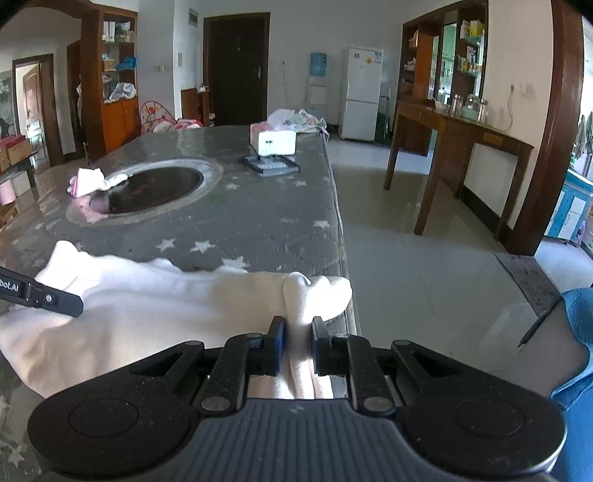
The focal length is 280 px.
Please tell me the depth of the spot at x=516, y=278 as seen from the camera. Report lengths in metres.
1.349 m
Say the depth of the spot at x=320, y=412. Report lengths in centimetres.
5.3 cm
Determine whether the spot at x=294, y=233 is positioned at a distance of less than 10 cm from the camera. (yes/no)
no
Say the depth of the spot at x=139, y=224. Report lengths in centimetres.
31.8 cm
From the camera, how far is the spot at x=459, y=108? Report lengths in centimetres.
156.8 cm
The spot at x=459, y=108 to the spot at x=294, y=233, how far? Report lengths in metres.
2.069 m
